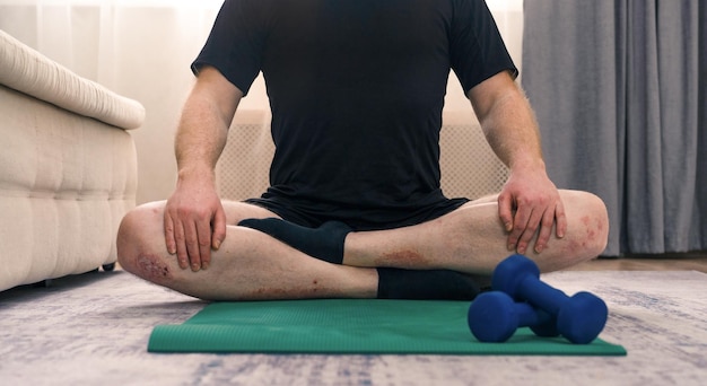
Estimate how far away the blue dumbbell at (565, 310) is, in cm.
89.2
